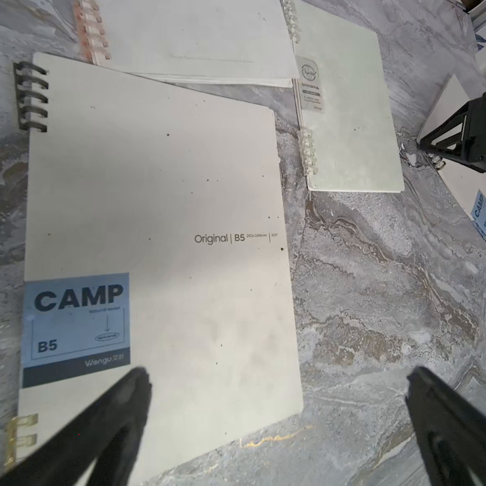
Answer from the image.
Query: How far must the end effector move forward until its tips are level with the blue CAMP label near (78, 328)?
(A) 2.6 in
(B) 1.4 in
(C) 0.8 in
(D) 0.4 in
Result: A
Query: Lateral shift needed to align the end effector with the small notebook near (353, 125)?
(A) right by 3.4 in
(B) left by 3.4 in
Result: A
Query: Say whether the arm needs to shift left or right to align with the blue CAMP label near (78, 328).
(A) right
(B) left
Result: B
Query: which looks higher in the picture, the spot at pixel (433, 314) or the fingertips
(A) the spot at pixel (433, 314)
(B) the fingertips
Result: A
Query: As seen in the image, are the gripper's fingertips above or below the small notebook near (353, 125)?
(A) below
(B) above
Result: A
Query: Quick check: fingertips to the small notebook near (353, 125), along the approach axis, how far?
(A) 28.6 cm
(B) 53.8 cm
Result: A
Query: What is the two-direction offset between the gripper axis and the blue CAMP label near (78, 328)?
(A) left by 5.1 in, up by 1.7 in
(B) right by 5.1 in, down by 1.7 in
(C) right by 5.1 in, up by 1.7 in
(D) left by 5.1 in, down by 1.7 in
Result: D
